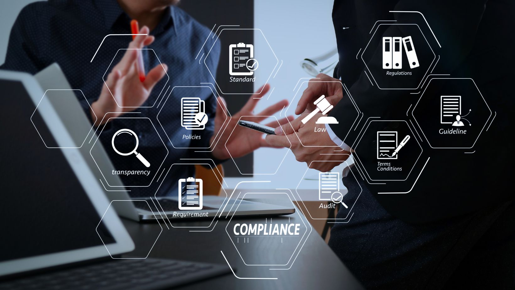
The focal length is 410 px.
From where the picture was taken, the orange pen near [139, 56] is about 25.4 inches away.
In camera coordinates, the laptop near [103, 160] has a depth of 22.8 inches.
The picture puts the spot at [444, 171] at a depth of 22.6 inches.
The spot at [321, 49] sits 24.8 inches from the camera.
